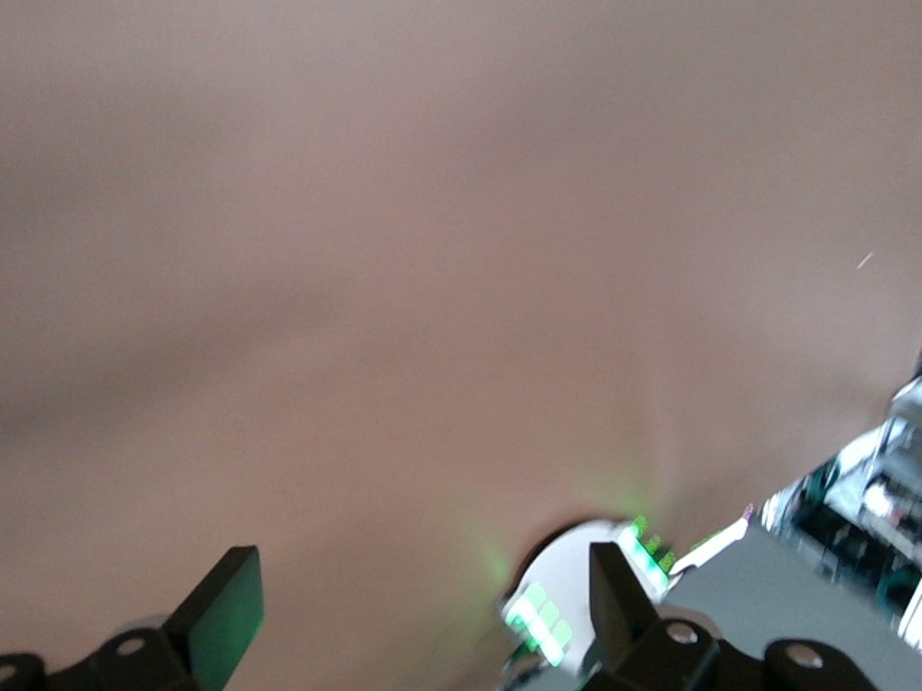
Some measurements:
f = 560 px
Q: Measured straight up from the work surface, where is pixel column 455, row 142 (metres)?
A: 0.000 meters
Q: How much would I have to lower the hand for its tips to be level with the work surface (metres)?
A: 0.250 meters
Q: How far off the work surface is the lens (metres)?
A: 0.354 meters
